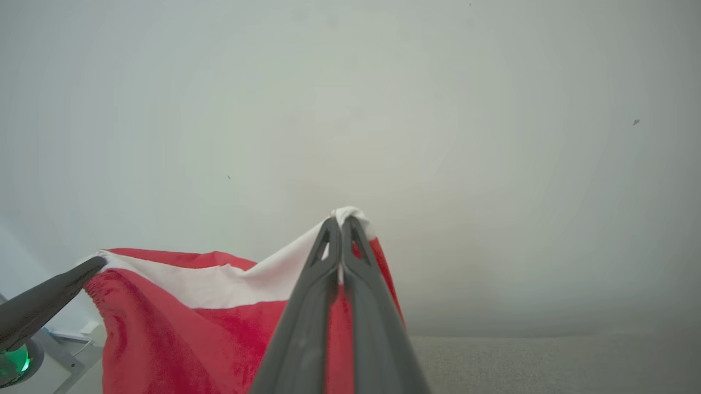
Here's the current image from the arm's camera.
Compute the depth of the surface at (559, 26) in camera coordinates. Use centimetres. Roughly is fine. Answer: 27
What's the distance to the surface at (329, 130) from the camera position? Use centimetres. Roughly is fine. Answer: 38
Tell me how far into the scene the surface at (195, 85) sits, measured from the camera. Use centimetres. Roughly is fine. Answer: 40
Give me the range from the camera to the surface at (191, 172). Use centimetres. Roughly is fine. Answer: 48
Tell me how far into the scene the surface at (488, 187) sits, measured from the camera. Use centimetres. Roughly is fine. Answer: 36
